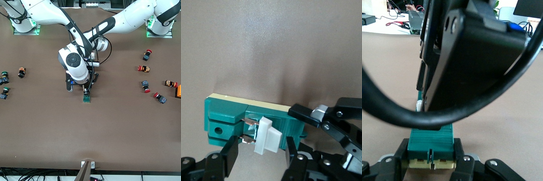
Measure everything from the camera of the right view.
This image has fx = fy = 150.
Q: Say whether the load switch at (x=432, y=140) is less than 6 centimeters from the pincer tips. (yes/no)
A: yes
